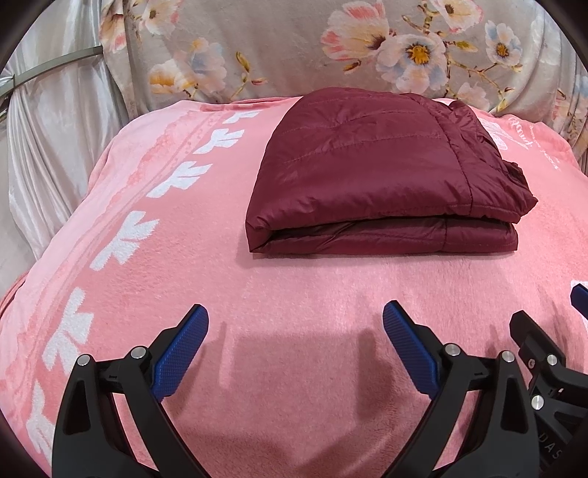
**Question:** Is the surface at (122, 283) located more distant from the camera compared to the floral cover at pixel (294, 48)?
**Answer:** No.

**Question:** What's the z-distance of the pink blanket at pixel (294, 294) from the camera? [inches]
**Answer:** ~6.0 in.

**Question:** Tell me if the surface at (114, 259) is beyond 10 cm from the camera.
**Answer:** Yes.

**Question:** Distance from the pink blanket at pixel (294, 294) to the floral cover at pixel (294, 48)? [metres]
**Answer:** ~0.581 m.

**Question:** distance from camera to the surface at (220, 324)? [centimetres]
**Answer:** ~14.1 cm.

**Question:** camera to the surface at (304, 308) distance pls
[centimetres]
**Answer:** ~14.2 cm.

